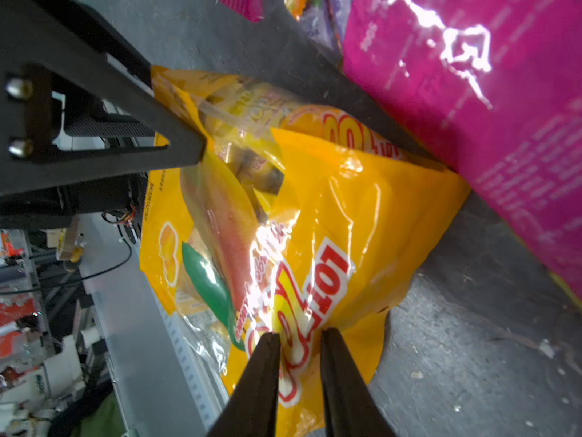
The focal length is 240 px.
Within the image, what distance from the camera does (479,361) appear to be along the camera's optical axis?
0.342 feet

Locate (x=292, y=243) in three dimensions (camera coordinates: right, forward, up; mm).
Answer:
(1, 87, -8)

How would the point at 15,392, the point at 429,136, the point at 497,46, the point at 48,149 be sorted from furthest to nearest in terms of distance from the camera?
the point at 15,392, the point at 48,149, the point at 429,136, the point at 497,46

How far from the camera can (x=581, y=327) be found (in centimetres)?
8.2

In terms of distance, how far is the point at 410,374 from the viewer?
12.5 cm

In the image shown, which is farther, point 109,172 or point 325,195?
point 109,172

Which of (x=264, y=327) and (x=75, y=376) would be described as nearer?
(x=264, y=327)

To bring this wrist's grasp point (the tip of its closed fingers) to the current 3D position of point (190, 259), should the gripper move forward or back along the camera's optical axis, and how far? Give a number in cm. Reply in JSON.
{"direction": "forward", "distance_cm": 4.9}

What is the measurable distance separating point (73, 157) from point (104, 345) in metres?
0.67

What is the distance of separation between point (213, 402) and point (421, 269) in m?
0.27

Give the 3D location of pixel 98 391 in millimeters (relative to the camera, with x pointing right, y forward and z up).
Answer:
(-575, 768, -481)

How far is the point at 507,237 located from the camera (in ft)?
0.30

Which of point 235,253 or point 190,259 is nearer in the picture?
point 235,253

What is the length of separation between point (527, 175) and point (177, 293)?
0.589ft

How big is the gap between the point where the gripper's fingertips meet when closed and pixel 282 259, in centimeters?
3.5

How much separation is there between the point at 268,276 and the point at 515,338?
0.331 feet

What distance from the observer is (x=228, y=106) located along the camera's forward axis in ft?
0.35

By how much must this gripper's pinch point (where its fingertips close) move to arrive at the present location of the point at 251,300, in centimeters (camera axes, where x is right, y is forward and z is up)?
(-2.1, 0.7, 1.6)

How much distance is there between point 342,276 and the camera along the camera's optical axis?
0.08 metres

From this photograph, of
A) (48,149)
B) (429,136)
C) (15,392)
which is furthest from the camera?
(15,392)

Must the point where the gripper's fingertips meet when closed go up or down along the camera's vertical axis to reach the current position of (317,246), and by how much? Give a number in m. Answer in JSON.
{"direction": "up", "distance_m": 0.040}

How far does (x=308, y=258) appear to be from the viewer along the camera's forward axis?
0.08 metres

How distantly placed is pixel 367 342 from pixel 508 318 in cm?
5.8

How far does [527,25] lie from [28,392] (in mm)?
1091

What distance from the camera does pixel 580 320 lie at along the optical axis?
8.2 centimetres

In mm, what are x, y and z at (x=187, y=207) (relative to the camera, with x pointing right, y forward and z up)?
(-58, 141, 6)

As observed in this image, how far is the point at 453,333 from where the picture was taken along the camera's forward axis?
109 mm
